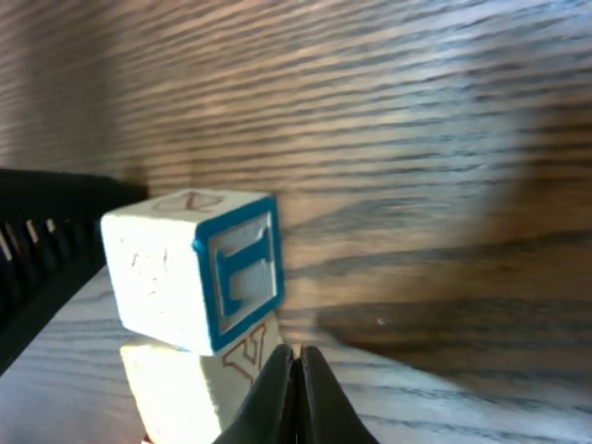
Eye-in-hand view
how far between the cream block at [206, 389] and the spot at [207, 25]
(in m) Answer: 0.089
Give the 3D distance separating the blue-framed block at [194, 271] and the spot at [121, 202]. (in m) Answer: 0.051
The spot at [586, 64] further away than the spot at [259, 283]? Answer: nope
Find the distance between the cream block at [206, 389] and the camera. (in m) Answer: 0.097
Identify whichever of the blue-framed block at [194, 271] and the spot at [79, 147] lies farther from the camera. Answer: spot at [79, 147]
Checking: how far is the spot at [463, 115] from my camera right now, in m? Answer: 0.075
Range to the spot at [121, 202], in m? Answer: 0.120
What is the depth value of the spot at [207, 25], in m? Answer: 0.098
